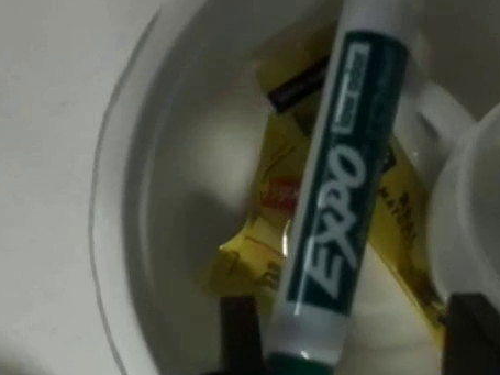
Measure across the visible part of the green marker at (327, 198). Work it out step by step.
True span ~ 1.5 cm
Endpoints: (300, 192), (374, 210)
Apparent span = sqrt((374 - 300)**2 + (210 - 192)**2) = 76 px
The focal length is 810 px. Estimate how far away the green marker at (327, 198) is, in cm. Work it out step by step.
Depth = focal length * true span / apparent span = 810 * 1.5 / 76 = 16.0 cm
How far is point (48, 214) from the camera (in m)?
0.217
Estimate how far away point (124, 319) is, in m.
0.164
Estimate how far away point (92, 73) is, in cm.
21.6
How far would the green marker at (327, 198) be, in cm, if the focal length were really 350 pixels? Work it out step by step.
Depth = focal length * true span / apparent span = 350 * 1.5 / 76 = 6.9 cm
